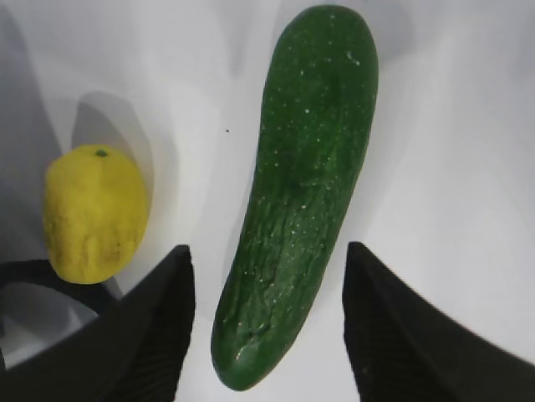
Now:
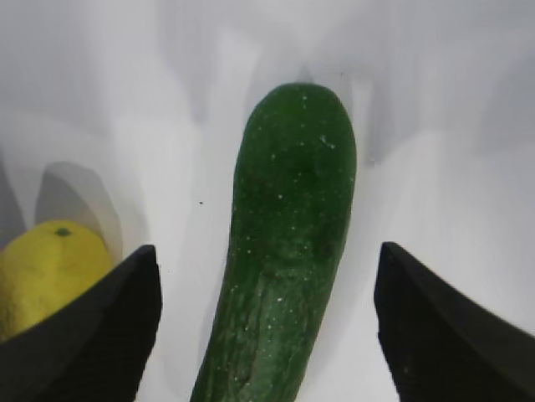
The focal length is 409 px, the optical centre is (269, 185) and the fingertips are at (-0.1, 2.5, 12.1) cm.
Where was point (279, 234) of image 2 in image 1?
[304, 147]
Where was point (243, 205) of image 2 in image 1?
[271, 122]
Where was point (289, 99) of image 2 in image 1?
[318, 18]
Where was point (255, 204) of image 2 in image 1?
[283, 120]
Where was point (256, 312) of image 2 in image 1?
[281, 220]
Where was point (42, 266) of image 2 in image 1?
[83, 182]
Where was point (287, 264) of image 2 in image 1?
[311, 174]
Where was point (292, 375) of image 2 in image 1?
[312, 278]
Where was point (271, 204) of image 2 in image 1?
[298, 119]
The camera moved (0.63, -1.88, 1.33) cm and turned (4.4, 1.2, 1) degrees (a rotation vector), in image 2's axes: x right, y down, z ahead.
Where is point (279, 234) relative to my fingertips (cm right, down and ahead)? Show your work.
Same point in image 1: (304, 147)
Lens distortion: small
Corrected for the turn = (304, 147) rotated by (-4.4, -1.2, -1) degrees = (295, 178)
Parallax in y = 178 - 234 = -56 px
Pixels from centre = 178 - 185 = -7 px
Depth = (focal length × move down - pixels from centre × move ahead) / parallax = (409 × (-1.88) - (-7) × 1.33) / (-56) = (-768.92 - (-9.31)) / (-56) = -759.61 / (-56) = 13.6 cm
Right of the camera = (x - centre x) × depth / focal length = (279 - 269) × 13.6 / 409 = 0.3 cm
Down from the camera = (y - centre y) × depth / focal length = (234 - 185) × 13.6 / 409 = 1.6 cm
Offset = (right, down, depth) - fingertips = (0.3, 1.6, 13.6) - (-0.1, 2.5, 12.1) = (0.4, -0.9, 1.5) cm
Between the fingers? no
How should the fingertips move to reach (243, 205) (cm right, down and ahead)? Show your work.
Same point in image 1: (271, 122)
Lens distortion: small
Corrected for the turn = (271, 122) rotated by (-4.4, -1.2, -1) degrees = (262, 154)
Parallax in y = 154 - 205 = -51 px
Pixels from centre = 154 - 185 = -31 px
Depth = (focal length × move down - pixels from centre × move ahead) / parallax = (409 × (-1.88) - (-31) × 1.33) / (-51) = (-768.92 - (-41.23)) / (-51) = -727.69 / (-51) = 14.3 cm
Right of the camera = (x - centre x) × depth / focal length = (243 - 269) × 14.3 / 409 = -0.9 cm
Down from the camera = (y - centre y) × depth / focal length = (205 - 185) × 14.3 / 409 = 0.7 cm
Offset = (right, down, depth) - fingertips = (-0.9, 0.7, 14.3) - (-0.1, 2.5, 12.1) = (-0.8, -1.8, 2.2) cm
Between the fingers? no
